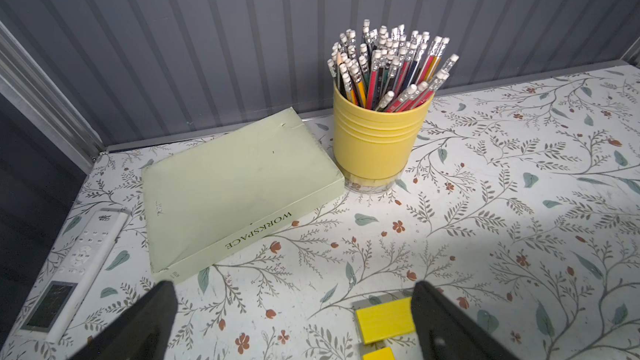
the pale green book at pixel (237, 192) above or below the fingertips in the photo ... above
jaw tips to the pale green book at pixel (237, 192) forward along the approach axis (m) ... 0.230
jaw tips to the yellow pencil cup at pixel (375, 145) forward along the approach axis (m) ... 0.205
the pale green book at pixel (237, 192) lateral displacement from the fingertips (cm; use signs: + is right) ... -7.8
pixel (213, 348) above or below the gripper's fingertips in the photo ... below
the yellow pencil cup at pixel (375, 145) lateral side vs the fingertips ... right
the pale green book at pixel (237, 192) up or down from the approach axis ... down
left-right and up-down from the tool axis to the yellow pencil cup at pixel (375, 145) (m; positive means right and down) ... [0.100, 0.040]
